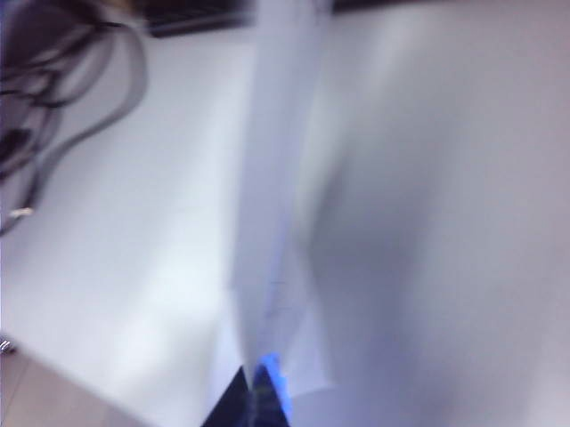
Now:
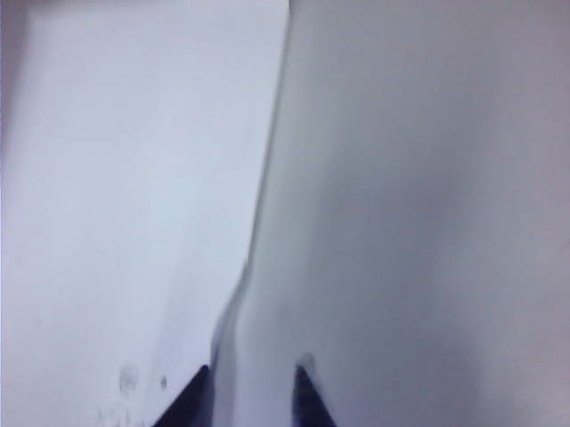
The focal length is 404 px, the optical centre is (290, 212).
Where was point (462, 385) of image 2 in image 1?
out of view
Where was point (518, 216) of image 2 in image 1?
out of view
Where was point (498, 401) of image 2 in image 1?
out of view
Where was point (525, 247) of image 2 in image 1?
out of view
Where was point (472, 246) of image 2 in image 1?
out of view
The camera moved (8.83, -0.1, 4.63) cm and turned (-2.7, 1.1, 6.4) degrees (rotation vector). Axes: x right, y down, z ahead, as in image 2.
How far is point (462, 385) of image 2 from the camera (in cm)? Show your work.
In image 1: out of view, so can't triangulate
Depth: about 15.6 cm
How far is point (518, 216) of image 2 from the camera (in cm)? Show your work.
In image 1: out of view, so can't triangulate
Depth: about 15.7 cm
